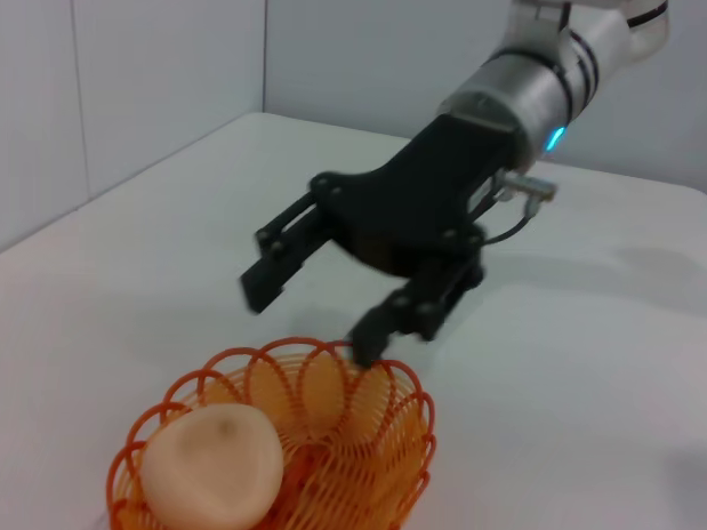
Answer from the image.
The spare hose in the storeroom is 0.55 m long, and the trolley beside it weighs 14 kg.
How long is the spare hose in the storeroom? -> The spare hose is 0.55 m long.
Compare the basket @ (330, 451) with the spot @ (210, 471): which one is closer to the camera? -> spot @ (210, 471)
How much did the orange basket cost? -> I can't tell the basket's price from the photo.
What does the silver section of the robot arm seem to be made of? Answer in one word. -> Metal
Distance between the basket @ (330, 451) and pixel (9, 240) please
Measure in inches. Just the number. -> 13.1
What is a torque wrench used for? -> A torque wrench is used to tighten a bolt or nut to a set torque.
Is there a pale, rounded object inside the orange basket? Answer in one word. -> Yes
